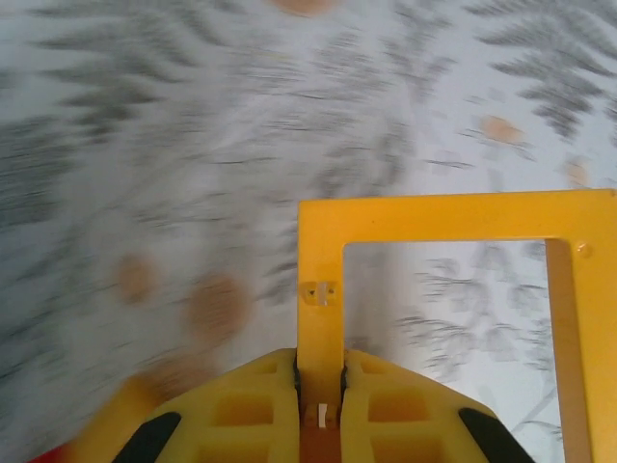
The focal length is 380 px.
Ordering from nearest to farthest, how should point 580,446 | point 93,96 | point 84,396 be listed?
point 580,446 → point 84,396 → point 93,96

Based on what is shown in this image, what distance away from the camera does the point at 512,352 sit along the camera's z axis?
162 millimetres

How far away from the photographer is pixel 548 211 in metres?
0.072

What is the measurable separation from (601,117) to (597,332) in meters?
0.173

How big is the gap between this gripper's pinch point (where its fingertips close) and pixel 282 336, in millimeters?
69

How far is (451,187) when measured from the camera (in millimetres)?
179

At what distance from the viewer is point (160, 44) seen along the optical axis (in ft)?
0.628

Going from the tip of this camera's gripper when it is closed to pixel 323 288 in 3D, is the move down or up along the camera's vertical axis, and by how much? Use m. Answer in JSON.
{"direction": "up", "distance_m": 0.023}

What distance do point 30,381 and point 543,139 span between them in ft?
0.844

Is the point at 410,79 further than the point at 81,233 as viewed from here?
Yes

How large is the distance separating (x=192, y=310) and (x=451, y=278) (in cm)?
11.5

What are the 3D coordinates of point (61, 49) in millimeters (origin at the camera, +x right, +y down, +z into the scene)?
(-127, -93, 189)

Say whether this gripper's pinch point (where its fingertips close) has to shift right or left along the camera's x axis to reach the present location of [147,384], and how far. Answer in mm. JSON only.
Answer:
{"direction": "left", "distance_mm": 69}

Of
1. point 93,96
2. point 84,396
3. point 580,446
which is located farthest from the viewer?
point 93,96

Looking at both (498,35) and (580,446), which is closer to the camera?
(580,446)

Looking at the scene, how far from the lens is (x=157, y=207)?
0.561 ft

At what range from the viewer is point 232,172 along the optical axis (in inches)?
6.95

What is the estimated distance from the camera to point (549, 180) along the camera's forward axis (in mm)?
181

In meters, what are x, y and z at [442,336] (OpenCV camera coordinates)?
(0.056, 0.045, 0.162)

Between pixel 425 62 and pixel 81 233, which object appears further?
pixel 425 62

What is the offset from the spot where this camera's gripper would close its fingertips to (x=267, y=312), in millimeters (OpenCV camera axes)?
(-21, 0, 68)

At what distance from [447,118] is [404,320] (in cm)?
10.3

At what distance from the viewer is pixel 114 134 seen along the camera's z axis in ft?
0.587

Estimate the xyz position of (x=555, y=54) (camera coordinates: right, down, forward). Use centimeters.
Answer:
(13.1, -9.5, 19.9)

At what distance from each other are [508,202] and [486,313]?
10.8 cm

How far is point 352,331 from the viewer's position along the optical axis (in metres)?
0.161

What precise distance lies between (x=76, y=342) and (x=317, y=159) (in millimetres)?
132
